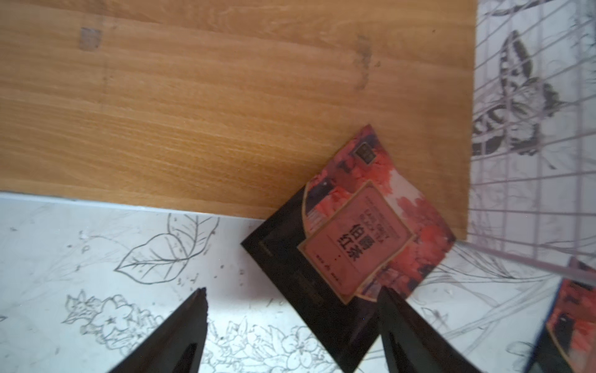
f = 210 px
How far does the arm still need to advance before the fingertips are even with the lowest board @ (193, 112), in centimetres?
Approx. 5.1 centimetres.
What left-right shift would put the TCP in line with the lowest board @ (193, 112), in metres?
0.053 metres to the left, more or less.
